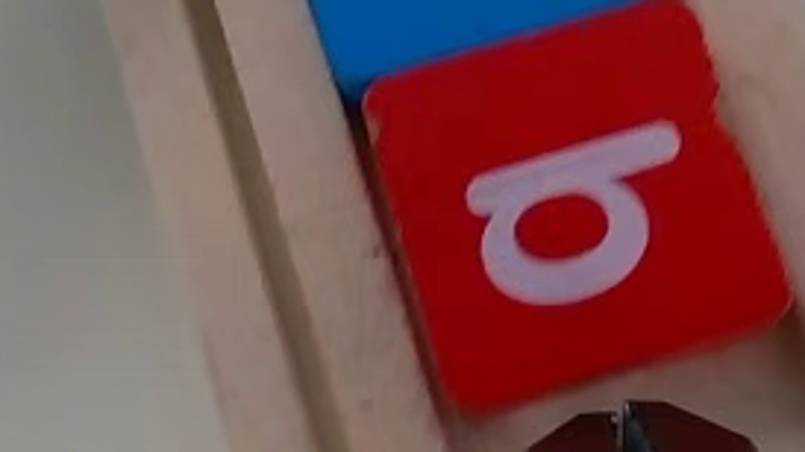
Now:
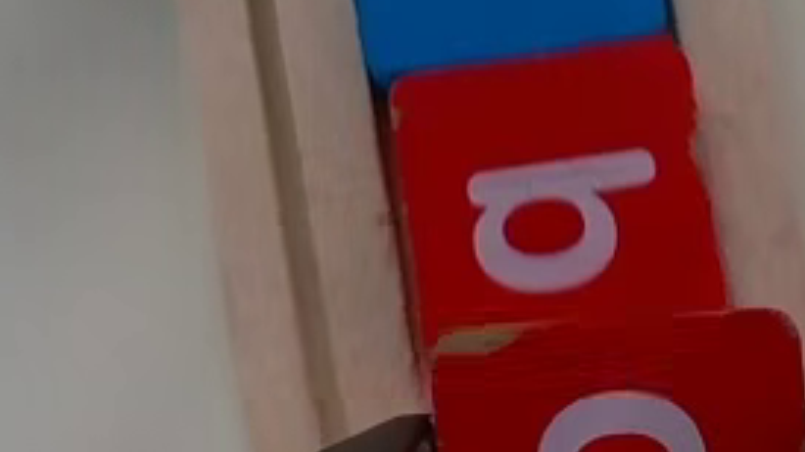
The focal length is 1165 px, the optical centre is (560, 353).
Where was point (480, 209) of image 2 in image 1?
[485, 218]
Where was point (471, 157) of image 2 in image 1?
[466, 160]
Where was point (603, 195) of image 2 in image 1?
[624, 180]
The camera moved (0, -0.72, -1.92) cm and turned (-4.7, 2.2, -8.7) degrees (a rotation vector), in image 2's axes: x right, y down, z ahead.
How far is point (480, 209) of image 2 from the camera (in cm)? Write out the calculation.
In image 1: (485, 218)
Lens distortion: small
With the camera's turn undone = (485, 218) rotated by (4.7, -2.2, 8.7) degrees = (468, 106)
Shift in y = 106 − 209 = -103 px
Pixels from centre = 106 − 353 = -247 px
Depth = (focal length × move down − pixels from centre × move ahead) ÷ shift = (1165 × (-0.72) − (-247) × (-1.92)) ÷ (-103) = (-838.8 − 474.24) ÷ (-103) = -1313.04 ÷ (-103) = 12.7 cm
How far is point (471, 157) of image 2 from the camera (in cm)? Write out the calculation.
In image 1: (466, 160)
Lens distortion: small
With the camera's turn undone = (466, 160) rotated by (4.7, -2.2, 8.7) degrees = (457, 44)
Shift in y = 44 − 157 = -113 px
Pixels from centre = 44 − 353 = -309 px
Depth = (focal length × move down − pixels from centre × move ahead) ÷ shift = (1165 × (-0.72) − (-309) × (-1.92)) ÷ (-113) = (-838.8 − 593.28) ÷ (-113) = -1432.08 ÷ (-113) = 12.7 cm
